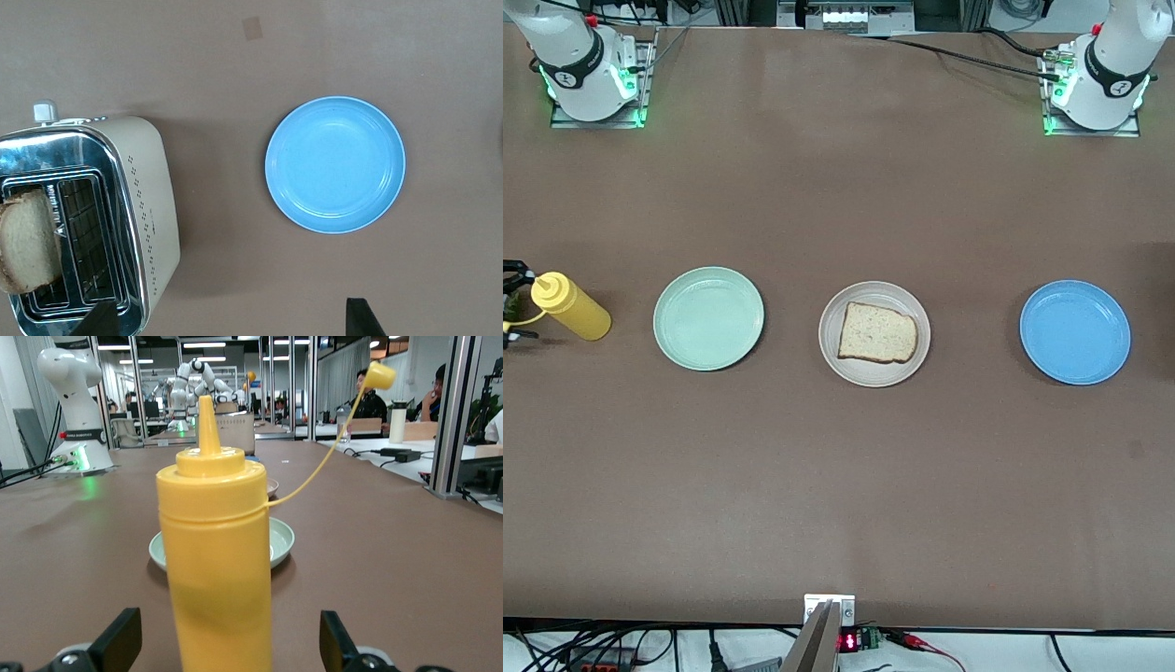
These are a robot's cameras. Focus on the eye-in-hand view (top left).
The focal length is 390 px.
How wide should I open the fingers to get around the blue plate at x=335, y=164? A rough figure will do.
roughly 20 centimetres

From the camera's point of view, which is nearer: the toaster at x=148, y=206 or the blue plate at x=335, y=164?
the toaster

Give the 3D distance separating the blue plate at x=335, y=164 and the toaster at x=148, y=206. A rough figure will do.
roughly 27 centimetres

